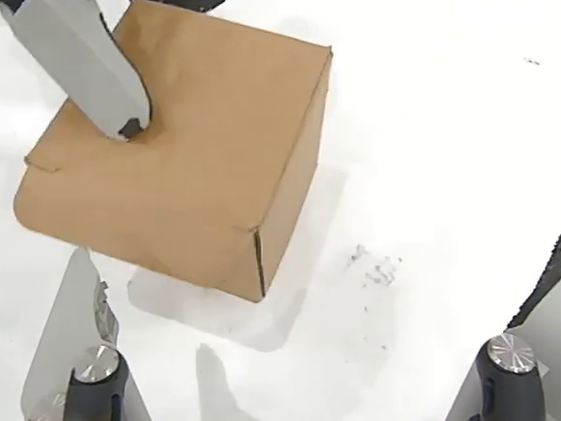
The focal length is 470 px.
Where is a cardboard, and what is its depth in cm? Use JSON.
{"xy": [201, 199], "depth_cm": 14.8}
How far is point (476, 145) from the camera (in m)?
0.25
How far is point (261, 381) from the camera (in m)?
0.20
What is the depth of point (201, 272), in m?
0.17
